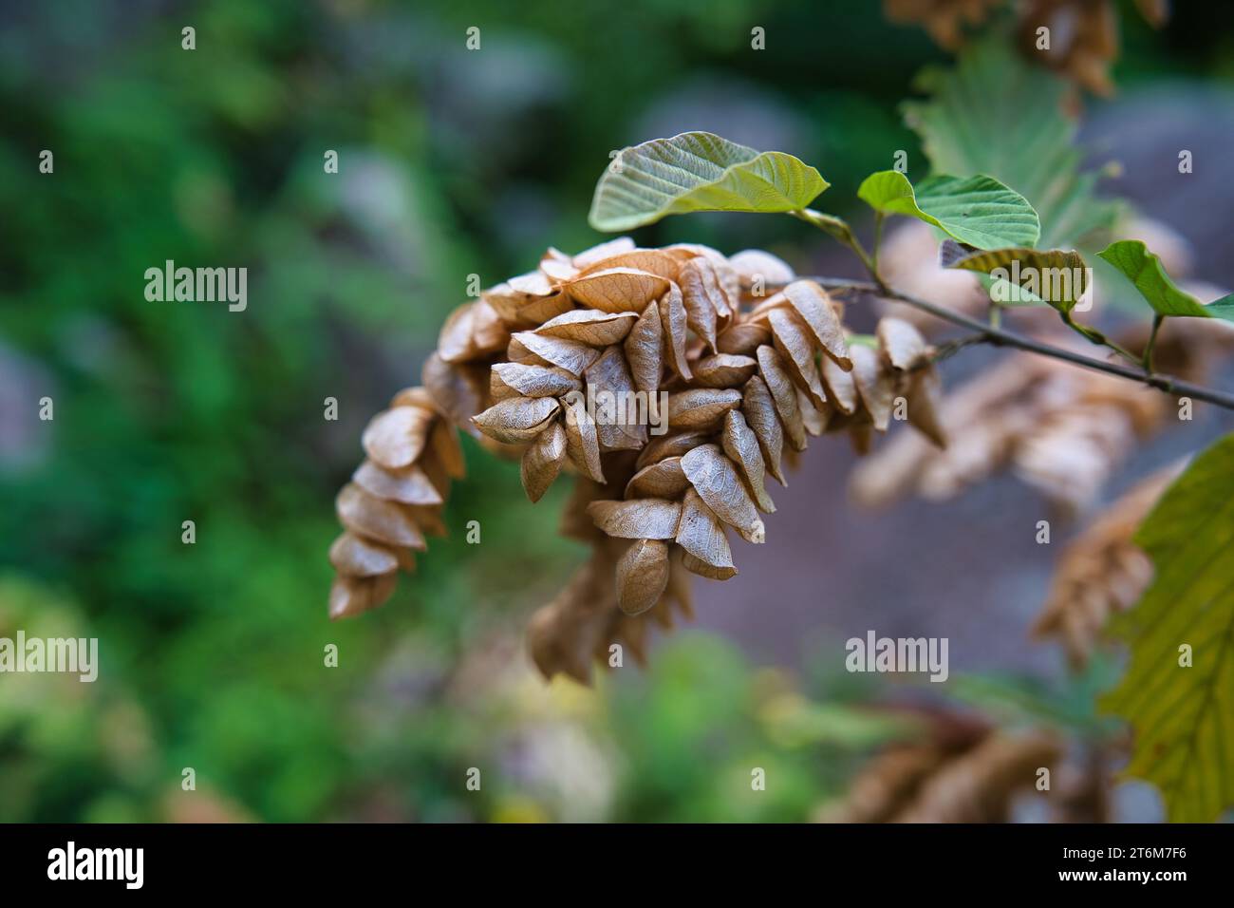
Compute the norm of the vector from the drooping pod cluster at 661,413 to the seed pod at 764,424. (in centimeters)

1.4 cm

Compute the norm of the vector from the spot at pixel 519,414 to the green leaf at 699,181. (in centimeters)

4.2 cm

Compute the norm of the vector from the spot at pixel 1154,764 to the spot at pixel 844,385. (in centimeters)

10.3 cm

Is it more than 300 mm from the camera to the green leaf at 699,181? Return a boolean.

false

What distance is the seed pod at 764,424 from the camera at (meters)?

0.164 m

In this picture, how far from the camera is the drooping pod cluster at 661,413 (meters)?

0.166 m

